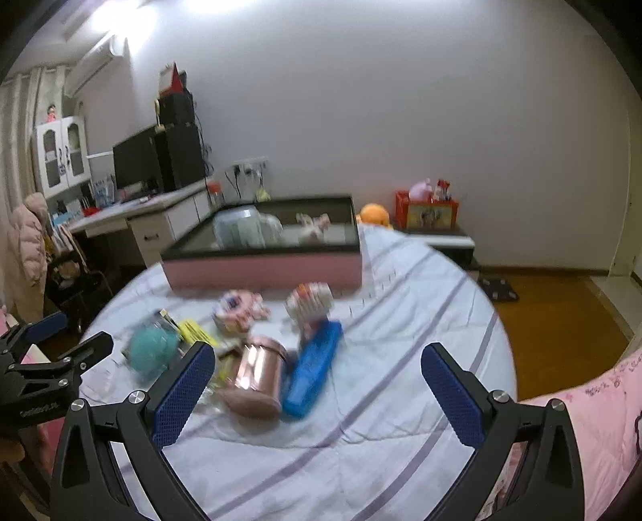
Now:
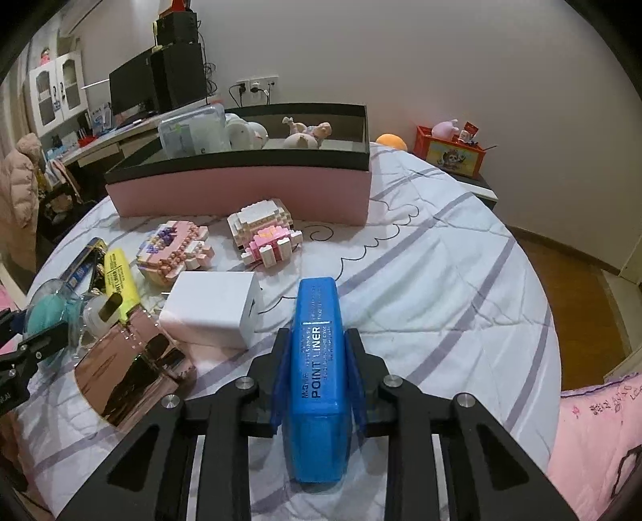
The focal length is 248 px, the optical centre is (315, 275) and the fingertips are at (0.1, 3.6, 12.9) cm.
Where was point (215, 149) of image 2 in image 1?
[255, 242]
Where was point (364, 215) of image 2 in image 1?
[360, 281]
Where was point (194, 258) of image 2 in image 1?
[258, 313]
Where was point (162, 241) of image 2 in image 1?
[229, 304]
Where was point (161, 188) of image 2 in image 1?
[216, 268]
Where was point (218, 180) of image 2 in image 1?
[262, 264]
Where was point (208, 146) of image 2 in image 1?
[250, 240]
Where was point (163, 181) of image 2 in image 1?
[217, 263]
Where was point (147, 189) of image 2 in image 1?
[203, 269]
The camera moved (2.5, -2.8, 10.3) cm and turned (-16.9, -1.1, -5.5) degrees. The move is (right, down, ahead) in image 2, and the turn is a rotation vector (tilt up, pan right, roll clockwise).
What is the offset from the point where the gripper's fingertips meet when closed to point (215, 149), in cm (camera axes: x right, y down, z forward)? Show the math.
In image 1: (255, 242)
Lens distortion: too large to triangulate
Estimated depth ≈ 19.0 cm
Right of the camera ≈ -9.1 cm
Down from the camera ≈ -11.4 cm
From the fingertips = (right, down, depth) - fingertips = (-9.1, -11.4, 19.0) - (0.1, 3.6, 12.9) = (-9.2, -15.0, 6.1) cm
Between the fingers? no
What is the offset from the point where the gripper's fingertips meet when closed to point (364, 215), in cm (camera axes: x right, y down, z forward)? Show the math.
In image 1: (360, 281)
Lens distortion: small
Corrected for the turn = (360, 281) rotated by (16.9, 1.1, 5.5) degrees = (369, 211)
Parallax in x = 369 - 364 = 5 px, too small to triangulate
Estimated depth ≈ 18.1 cm
Right of the camera = (x - centre x) · depth / focal length = (364 - 315) · 18.1 / 248 = 3.6 cm
Down from the camera = (y - centre y) · depth / focal length = (215 - 275) · 18.1 / 248 = -4.4 cm
From the fingertips = (right, down, depth) - fingertips = (3.6, -4.4, 18.1) - (0.1, 3.6, 12.9) = (3.5, -8.0, 5.2) cm
Between the fingers? no
